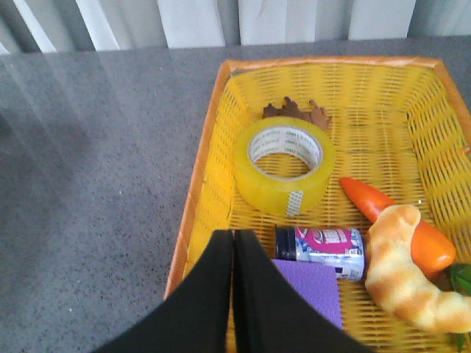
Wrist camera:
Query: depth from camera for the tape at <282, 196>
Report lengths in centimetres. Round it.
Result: Close to 37 centimetres.
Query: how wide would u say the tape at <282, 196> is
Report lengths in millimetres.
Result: Just about 104 millimetres.
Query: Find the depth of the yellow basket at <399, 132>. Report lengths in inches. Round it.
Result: Looks like 18 inches.
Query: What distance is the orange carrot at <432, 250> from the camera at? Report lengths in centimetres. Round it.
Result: I'd estimate 33 centimetres.
